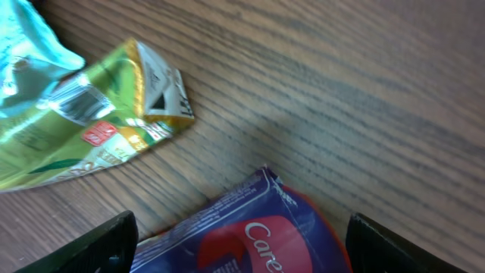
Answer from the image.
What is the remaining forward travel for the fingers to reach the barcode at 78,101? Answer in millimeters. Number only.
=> 33
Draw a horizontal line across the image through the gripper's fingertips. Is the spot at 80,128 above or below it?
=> above
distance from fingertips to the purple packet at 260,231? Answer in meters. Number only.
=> 0.011
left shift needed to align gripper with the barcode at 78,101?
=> yep
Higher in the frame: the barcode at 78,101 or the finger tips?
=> the barcode at 78,101
